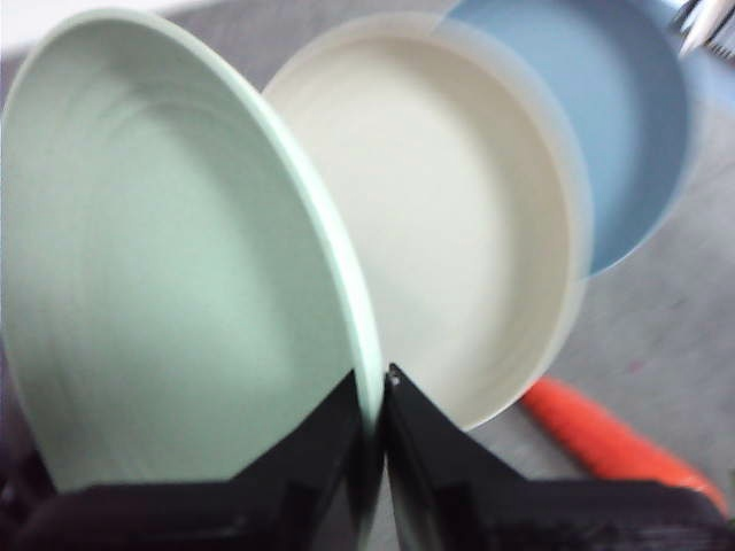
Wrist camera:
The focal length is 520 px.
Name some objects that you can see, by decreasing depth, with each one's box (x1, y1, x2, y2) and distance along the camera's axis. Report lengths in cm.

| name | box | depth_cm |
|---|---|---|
| blue plate | [449, 0, 693, 273] | 33.0 |
| red-orange plastic object | [521, 377, 727, 515] | 31.6 |
| white plate | [264, 15, 590, 428] | 25.2 |

